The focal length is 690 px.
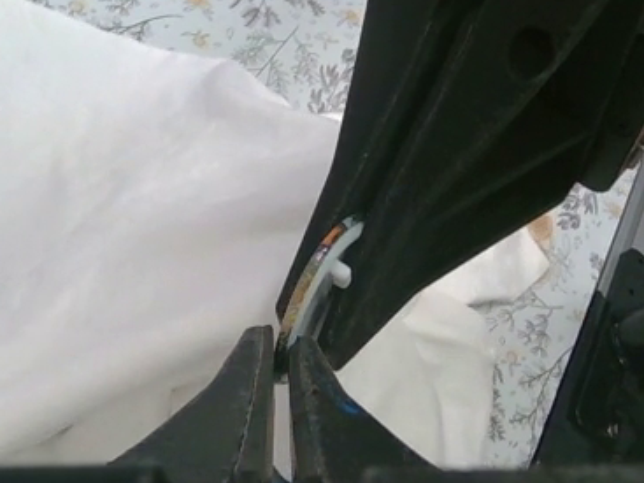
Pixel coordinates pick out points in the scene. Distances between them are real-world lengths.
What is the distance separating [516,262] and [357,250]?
426 millimetres

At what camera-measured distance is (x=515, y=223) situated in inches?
6.71

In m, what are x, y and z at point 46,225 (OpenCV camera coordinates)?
(-0.162, -0.009, 0.397)

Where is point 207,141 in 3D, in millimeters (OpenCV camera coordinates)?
(-79, -69, 475)

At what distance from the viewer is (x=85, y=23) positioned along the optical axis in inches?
18.66

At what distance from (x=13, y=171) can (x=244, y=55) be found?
8.00 inches

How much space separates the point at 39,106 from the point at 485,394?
35.7cm

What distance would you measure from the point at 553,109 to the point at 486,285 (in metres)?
0.37

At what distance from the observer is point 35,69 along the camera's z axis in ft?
1.44

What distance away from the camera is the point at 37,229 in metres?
0.39

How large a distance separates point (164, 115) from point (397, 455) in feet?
1.38

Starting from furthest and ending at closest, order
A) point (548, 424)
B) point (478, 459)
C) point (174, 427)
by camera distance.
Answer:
point (548, 424) > point (478, 459) > point (174, 427)

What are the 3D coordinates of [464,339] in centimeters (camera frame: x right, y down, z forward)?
(10.3, 7.1, 50.2)

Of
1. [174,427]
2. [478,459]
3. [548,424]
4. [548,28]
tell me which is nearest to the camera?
[174,427]

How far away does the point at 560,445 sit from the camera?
0.50 meters

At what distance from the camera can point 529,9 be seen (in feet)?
0.39

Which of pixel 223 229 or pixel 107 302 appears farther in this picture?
pixel 223 229

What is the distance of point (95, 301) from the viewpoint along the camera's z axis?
391 mm

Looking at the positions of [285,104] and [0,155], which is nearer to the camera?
[0,155]

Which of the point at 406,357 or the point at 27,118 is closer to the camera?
the point at 27,118

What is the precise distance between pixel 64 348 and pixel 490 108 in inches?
12.18

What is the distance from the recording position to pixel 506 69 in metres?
0.13

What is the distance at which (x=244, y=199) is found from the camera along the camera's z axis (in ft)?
1.54
